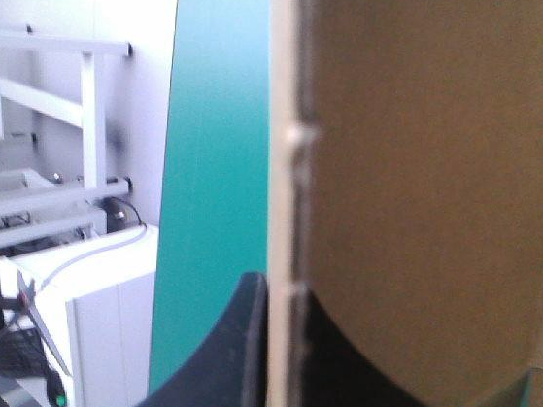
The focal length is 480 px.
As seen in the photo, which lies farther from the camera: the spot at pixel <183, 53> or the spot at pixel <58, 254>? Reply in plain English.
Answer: The spot at pixel <58, 254> is further.
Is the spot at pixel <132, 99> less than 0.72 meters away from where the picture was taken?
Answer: no
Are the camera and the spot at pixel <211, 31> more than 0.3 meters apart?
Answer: yes
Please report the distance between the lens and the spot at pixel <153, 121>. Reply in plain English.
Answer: 1.73 meters from the camera.
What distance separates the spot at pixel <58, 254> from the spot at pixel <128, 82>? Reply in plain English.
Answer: roughly 0.68 meters
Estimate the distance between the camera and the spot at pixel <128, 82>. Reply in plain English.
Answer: Looks like 1.80 meters.
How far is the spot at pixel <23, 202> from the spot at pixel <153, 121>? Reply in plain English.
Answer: About 0.57 meters apart.
